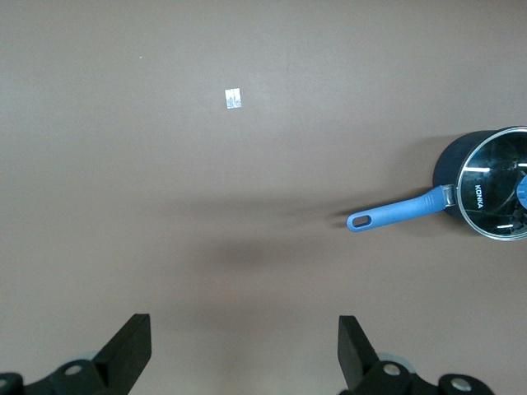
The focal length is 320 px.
Input: Would moving the gripper 20 centimeters in its pointing direction leave it still before the small white scrap at (233, 98)?
Output: yep
Input: What would it take, sideways and vertically, for the arm to point at the small white scrap at (233, 98)?
Output: 4.5 centimeters left, 20.0 centimeters up
